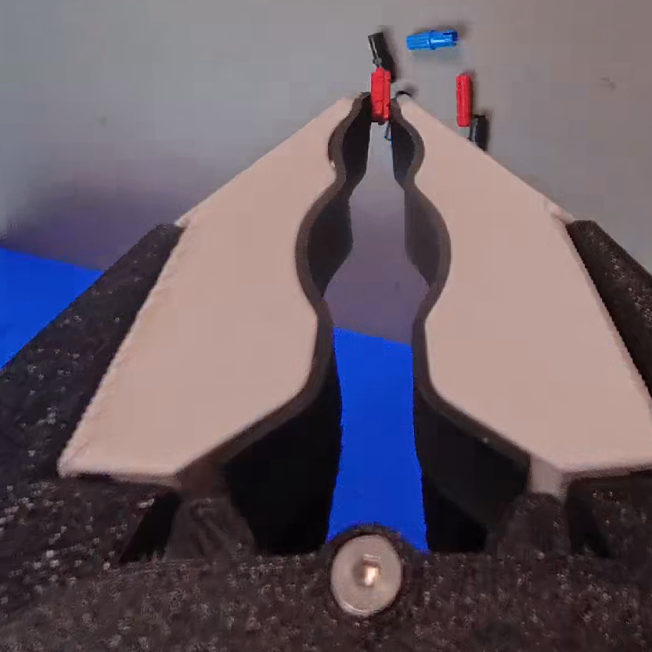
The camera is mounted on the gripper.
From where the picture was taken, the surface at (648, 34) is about 14 centimetres away.
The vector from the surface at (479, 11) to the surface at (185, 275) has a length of 12 centimetres.
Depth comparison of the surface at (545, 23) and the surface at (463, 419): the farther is the surface at (545, 23).
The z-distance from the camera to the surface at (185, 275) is 9 centimetres.
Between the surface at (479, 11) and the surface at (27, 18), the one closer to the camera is the surface at (479, 11).
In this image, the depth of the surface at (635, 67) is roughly 15 centimetres.
